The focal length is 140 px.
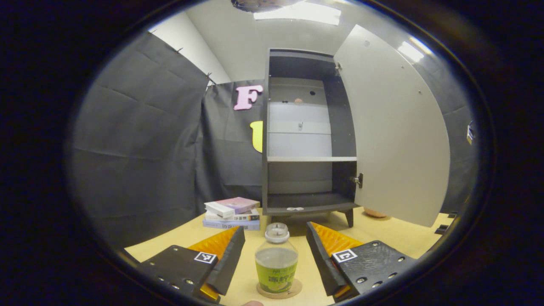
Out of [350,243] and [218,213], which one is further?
[218,213]

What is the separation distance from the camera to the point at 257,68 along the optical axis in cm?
129.0

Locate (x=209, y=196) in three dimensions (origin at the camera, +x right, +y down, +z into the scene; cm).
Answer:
(-26.1, 19.8, 50.3)

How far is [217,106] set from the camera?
61.3cm

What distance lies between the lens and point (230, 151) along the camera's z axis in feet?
1.782

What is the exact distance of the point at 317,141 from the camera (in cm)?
38.7

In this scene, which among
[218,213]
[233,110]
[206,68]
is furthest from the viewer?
[206,68]

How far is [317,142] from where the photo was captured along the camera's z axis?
386 mm

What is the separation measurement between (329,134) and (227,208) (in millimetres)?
371

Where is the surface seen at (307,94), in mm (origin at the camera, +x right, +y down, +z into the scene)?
(120, -232, 408)

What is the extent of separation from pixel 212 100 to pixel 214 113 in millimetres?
105

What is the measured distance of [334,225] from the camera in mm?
267

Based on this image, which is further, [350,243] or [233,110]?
[233,110]

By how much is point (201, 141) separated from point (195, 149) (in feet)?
0.167

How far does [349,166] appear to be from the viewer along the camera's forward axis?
0.277 m

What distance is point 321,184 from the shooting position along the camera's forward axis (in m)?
0.375

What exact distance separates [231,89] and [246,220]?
719 mm

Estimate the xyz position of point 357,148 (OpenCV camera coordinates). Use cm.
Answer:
(18.0, -1.7, 24.5)

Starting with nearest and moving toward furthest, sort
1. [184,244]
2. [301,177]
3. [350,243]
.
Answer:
[350,243]
[184,244]
[301,177]

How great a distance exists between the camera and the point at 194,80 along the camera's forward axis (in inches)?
20.65

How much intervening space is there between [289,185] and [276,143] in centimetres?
14.1

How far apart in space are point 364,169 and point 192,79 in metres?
0.819

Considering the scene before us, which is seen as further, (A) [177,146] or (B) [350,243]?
(A) [177,146]
